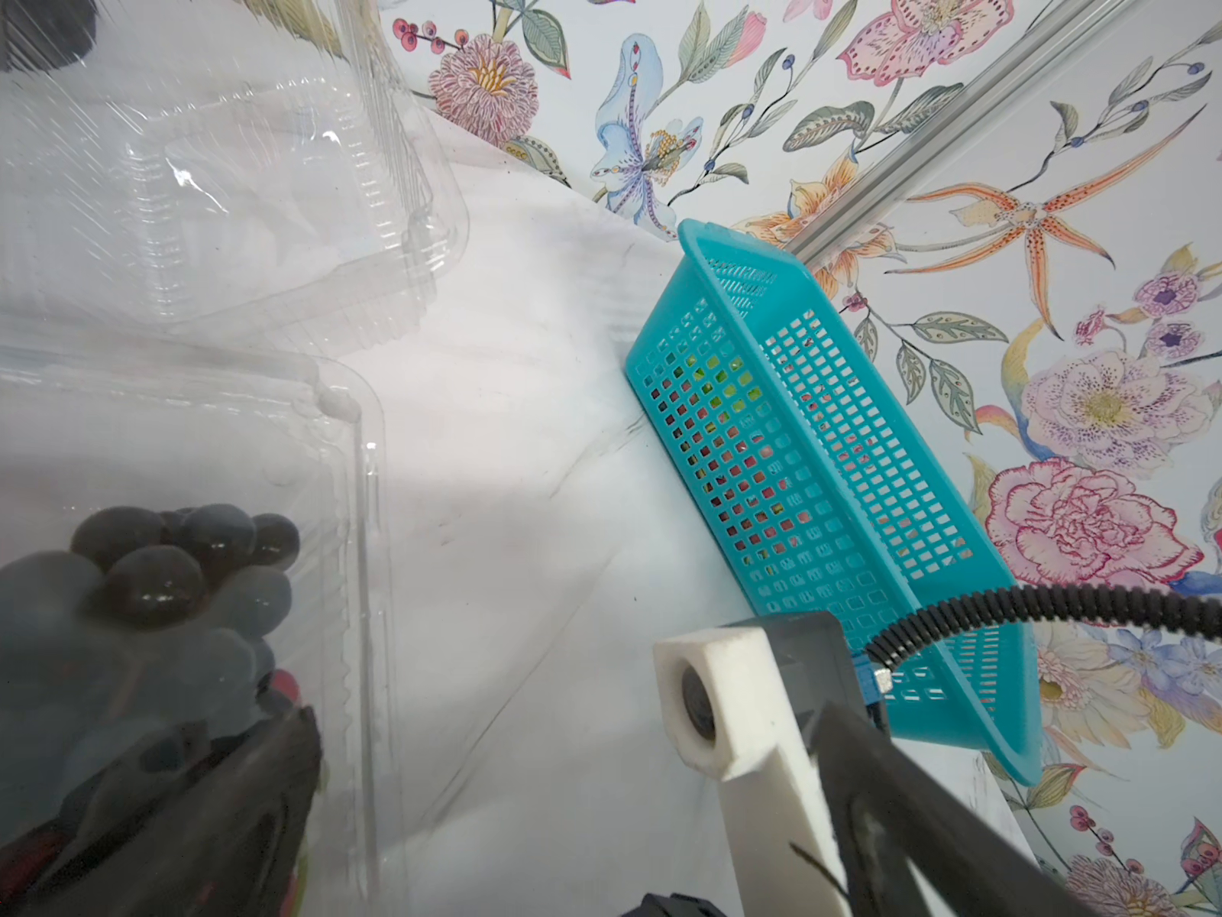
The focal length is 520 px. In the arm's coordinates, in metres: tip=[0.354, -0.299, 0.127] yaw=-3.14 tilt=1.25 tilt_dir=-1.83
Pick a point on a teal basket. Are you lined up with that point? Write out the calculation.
Teal basket: at (843, 523)
Spot straight below the gripper: (347, 807)
Error right in the image: about 0.202 m
Error up in the image: about 0.128 m
Image right, in the arm's axes = (cos(yaw), sin(yaw)) = (cos(-3.14), sin(-3.14)) = (-1.000, -0.002)
Image up, in the arm's axes = (-sin(yaw), cos(yaw)) = (0.002, -1.000)
Move = error right * image right + error up * image up = 0.202 * (-1.000, -0.002) + 0.128 * (0.002, -1.000) = (-0.202, -0.128) m
Target = tip + move = (0.354, -0.299) + (-0.202, -0.128) = (0.152, -0.427) m
Length of the move = sqrt((-0.202)^2 + (-0.128)^2) = 0.239 m
Lined up (within 0.02 m)? 0.239 >= 0.02, so no
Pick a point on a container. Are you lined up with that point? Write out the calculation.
Container: at (145, 166)
Spot straight below the gripper: (347, 807)
Error right in the image: about -0.151 m
Error up in the image: about 0.211 m
Image right, in the arm's axes = (cos(yaw), sin(yaw)) = (cos(-3.14), sin(-3.14)) = (-1.000, -0.002)
Image up, in the arm's axes = (-sin(yaw), cos(yaw)) = (0.002, -1.000)
Move = error right * image right + error up * image up = -0.151 * (-1.000, -0.002) + 0.211 * (0.002, -1.000) = (0.151, -0.211) m
Target = tip + move = (0.354, -0.299) + (0.151, -0.211) = (0.505, -0.510) m
Length of the move = sqrt(0.151^2 + (-0.211)^2) = 0.259 m
Lined up (within 0.02 m)? 0.259 >= 0.02, so no
